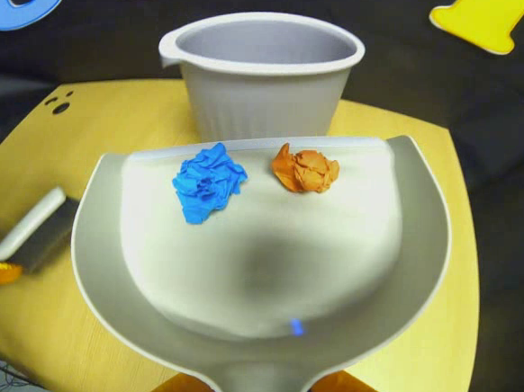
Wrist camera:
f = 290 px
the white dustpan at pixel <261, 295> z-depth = 7 inches
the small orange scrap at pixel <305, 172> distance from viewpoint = 7 inches
